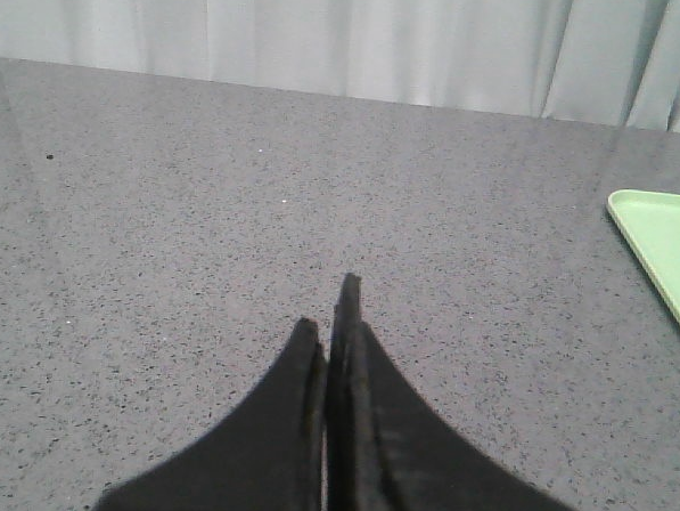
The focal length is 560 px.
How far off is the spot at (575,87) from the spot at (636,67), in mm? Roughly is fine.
That's roughly 71 millimeters.

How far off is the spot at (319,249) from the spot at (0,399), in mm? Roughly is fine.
That's roughly 239 millimeters.

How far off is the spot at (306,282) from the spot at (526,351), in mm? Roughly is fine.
That's roughly 163 millimeters.

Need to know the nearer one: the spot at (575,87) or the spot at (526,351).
The spot at (526,351), I think.

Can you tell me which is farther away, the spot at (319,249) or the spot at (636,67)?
My answer is the spot at (636,67).

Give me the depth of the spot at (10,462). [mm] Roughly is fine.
290 millimeters.

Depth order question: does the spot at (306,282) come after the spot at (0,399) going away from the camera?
Yes.

